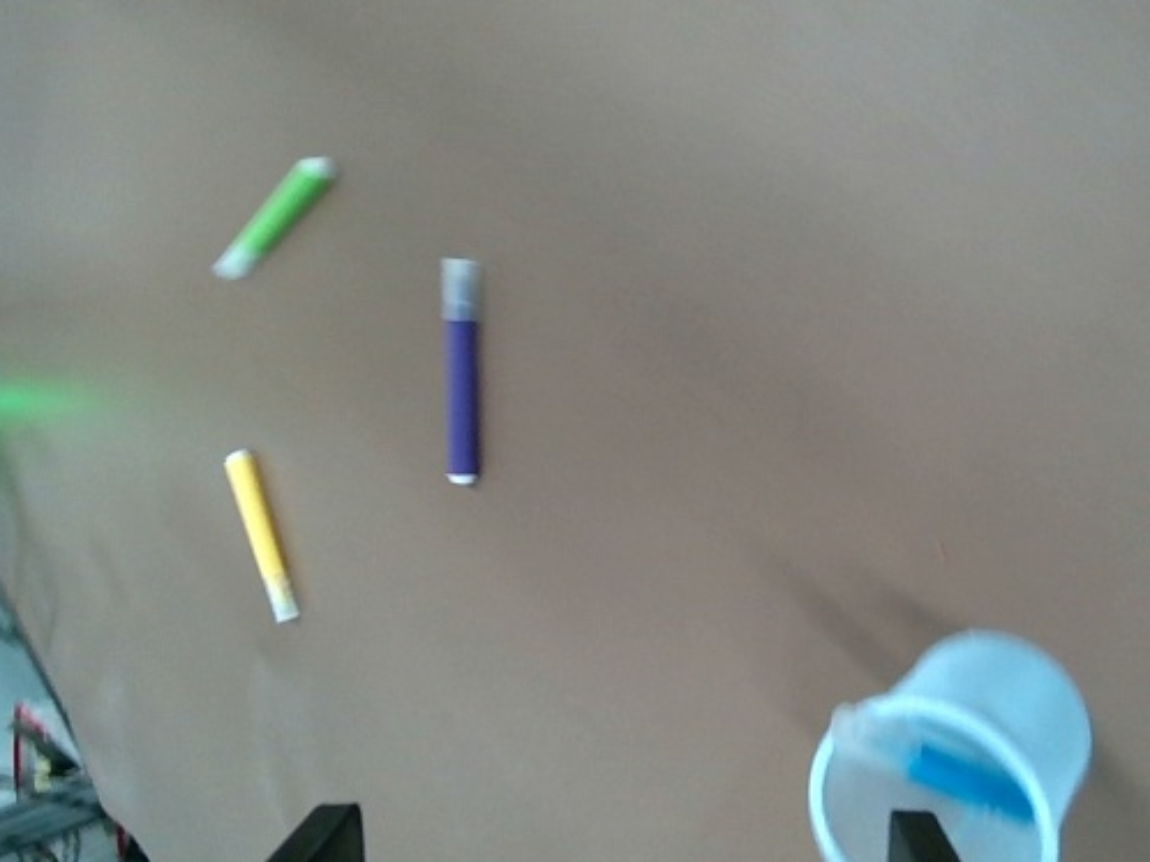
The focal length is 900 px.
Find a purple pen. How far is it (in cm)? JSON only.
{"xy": [460, 271], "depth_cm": 51.6}
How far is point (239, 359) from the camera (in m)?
0.661
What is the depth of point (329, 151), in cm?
57.2
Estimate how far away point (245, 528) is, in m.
0.689
